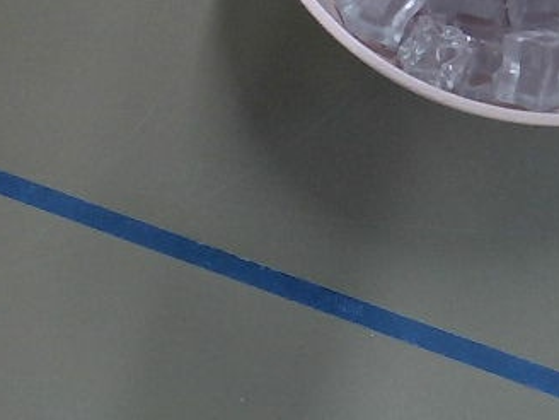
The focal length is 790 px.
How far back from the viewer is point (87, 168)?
13.52 inches

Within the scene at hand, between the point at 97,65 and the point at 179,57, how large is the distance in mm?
36

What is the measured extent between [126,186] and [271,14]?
97mm

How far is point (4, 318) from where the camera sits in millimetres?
346

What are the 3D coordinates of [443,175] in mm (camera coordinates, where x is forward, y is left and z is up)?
(328, -69, 15)

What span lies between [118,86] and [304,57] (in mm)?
81

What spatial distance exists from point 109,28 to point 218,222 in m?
0.097

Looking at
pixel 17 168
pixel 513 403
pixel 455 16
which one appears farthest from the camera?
pixel 17 168

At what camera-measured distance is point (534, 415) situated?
322mm

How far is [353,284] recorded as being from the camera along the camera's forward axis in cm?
33.1

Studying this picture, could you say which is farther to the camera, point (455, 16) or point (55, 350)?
point (55, 350)

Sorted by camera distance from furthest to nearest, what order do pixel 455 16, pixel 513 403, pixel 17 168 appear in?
pixel 17 168 → pixel 513 403 → pixel 455 16

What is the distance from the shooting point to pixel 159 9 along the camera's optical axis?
1.122 ft

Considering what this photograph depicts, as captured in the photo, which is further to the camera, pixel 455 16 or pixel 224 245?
pixel 224 245

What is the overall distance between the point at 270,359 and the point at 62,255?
100mm

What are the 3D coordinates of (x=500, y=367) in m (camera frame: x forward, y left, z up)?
(0.324, -0.092, -0.066)

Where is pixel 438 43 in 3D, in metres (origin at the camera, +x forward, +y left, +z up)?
(0.282, -0.058, 0.060)

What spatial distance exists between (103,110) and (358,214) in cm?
11.9

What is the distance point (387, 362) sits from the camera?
0.329 metres

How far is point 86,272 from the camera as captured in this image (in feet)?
1.124

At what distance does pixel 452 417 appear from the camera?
32.5 centimetres

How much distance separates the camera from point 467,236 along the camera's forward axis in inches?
12.84
